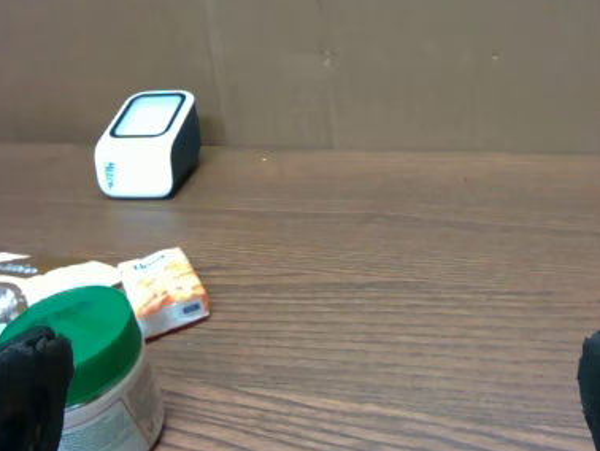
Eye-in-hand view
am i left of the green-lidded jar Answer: no
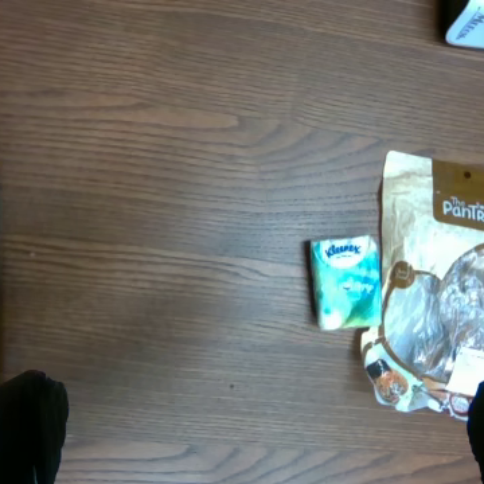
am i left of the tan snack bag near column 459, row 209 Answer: yes
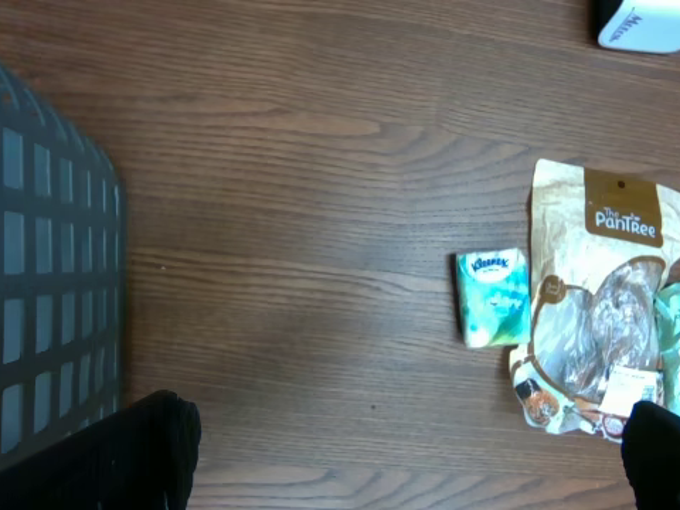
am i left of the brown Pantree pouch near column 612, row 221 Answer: yes
